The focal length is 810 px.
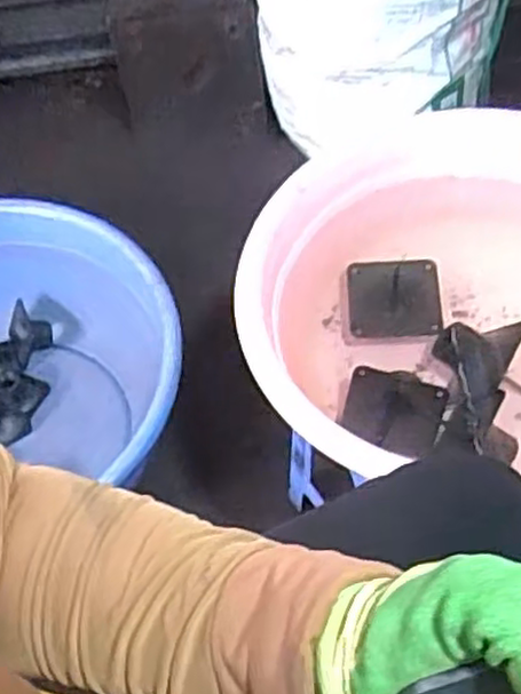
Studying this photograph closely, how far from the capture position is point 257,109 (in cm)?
174.0

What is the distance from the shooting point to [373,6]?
1380mm

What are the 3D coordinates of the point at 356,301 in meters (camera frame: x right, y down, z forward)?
(0.100, -0.040, 0.853)

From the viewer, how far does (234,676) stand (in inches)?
10.19

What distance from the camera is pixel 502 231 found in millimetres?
886

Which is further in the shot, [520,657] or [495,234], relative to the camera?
[495,234]

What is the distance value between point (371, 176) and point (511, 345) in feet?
0.794

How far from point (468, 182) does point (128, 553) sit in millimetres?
695

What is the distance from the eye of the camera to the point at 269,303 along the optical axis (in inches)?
30.79

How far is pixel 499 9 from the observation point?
150.0 cm

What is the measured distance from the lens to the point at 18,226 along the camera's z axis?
54.94 inches

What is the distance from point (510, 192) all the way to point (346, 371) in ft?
0.857

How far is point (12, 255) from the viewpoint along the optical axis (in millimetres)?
1415

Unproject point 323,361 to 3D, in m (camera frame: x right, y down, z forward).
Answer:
(0.066, 0.021, 0.840)

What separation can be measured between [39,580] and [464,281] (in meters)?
0.657

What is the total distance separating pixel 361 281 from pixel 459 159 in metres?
0.169

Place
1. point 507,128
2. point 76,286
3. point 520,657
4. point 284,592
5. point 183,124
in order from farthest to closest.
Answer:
point 183,124 > point 76,286 > point 507,128 > point 284,592 > point 520,657

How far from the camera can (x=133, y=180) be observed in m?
1.924

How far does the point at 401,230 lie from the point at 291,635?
69.8 centimetres

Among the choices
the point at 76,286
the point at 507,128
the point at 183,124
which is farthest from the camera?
the point at 183,124

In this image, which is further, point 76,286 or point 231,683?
point 76,286

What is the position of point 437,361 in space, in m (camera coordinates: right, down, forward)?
(0.178, 0.020, 0.811)

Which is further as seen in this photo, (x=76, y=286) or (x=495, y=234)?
(x=76, y=286)
